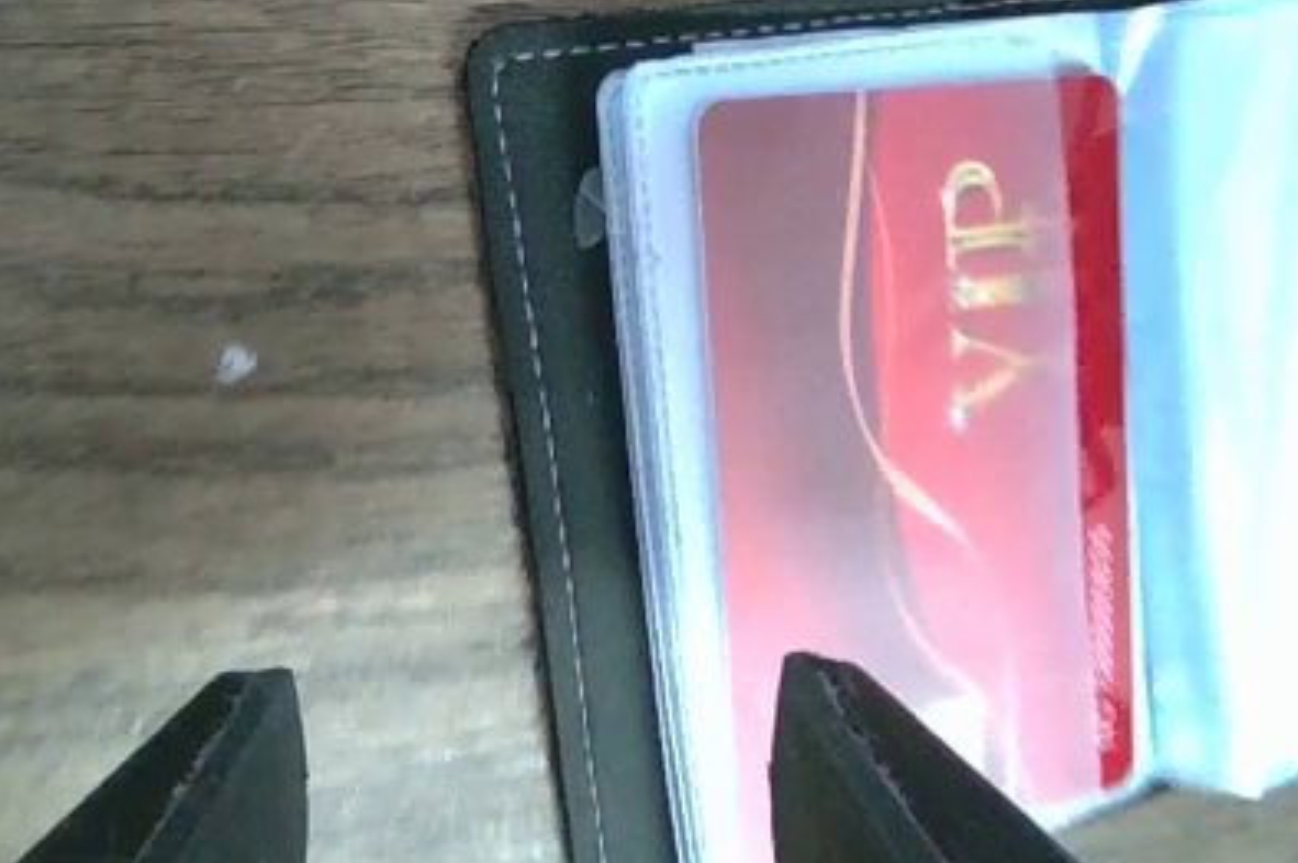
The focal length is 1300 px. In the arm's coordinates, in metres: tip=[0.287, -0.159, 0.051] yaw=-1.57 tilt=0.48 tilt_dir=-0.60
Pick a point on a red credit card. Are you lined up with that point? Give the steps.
Red credit card: at (910, 245)
Going straight down, the gripper lands at: (423, 582)
Error right in the image ≈ 0.051 m
Error up in the image ≈ 0.035 m
Image right, in the arm's axes = (cos(yaw), sin(yaw)) = (cos(-1.57), sin(-1.57)) = (0.001, -1.000)
Image up, in the arm's axes = (-sin(yaw), cos(yaw)) = (1.000, 0.001)
Move = error right * image right + error up * image up = 0.051 * (0.001, -1.000) + 0.035 * (1.000, 0.001) = (0.035, -0.051) m
Goal = tip + move = (0.287, -0.159) + (0.035, -0.051) = (0.322, -0.210) m
Length of the move = sqrt(0.035^2 + (-0.051)^2) = 0.062 m
Lined up (within 0.02 m)? 0.062 >= 0.02, so no
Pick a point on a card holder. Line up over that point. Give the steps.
Card holder: at (538, 70)
Going straight down, the gripper lands at: (423, 582)
Error right in the image ≈ 0.012 m
Error up in the image ≈ 0.054 m
Image right, in the arm's axes = (cos(yaw), sin(yaw)) = (cos(-1.57), sin(-1.57)) = (0.001, -1.000)
Image up, in the arm's axes = (-sin(yaw), cos(yaw)) = (1.000, 0.001)
Move = error right * image right + error up * image up = 0.012 * (0.001, -1.000) + 0.054 * (1.000, 0.001) = (0.054, -0.012) m
Goal = tip + move = (0.287, -0.159) + (0.054, -0.012) = (0.341, -0.171) m
Length of the move = sqrt(0.054^2 + (-0.012)^2) = 0.055 m
Already lined up (within 0.02 m)? 0.055 >= 0.02, so no
